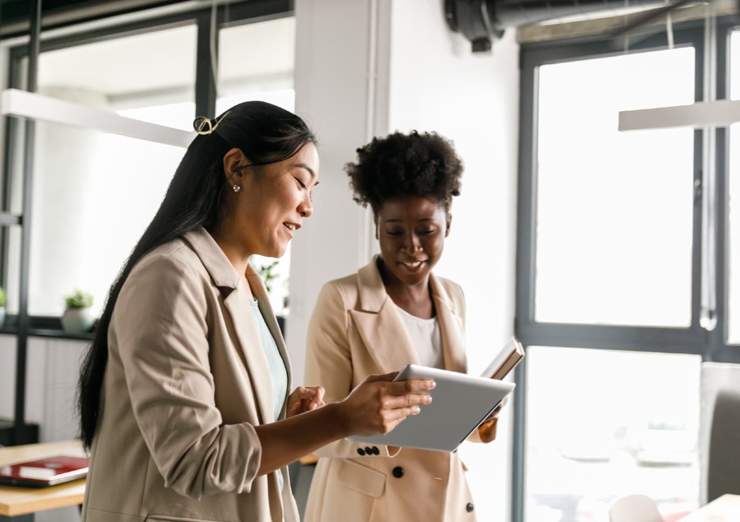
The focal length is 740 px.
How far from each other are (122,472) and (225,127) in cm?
64

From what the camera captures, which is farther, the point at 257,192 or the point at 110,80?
the point at 110,80

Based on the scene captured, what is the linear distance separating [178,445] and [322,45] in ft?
8.68

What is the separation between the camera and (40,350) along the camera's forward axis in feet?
14.4

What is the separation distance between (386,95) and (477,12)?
74 centimetres

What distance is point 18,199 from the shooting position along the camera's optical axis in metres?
4.66

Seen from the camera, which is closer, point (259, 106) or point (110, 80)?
point (259, 106)

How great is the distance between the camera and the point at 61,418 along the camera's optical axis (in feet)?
13.8

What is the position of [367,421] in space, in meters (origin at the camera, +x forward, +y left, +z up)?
(1.26, 0.00, -0.27)

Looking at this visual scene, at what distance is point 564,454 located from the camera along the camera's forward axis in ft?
13.5

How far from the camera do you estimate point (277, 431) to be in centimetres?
122

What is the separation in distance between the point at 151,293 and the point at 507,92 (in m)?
3.36

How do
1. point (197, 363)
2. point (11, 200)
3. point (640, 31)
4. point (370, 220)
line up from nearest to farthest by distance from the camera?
point (197, 363) → point (370, 220) → point (640, 31) → point (11, 200)

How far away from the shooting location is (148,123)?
111 inches

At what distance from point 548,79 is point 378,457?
288 cm

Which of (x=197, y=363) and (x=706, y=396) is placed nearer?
(x=197, y=363)

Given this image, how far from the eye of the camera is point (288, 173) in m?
1.41

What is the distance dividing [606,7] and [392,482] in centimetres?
247

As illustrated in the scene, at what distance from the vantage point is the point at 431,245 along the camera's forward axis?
226 cm

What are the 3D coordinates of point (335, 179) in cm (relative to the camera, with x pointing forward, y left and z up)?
(335, 16, 37)

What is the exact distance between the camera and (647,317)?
393 centimetres

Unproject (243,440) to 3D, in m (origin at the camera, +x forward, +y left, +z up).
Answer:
(1.18, 0.20, -0.29)

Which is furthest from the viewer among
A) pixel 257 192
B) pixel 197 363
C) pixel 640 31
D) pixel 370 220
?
pixel 640 31
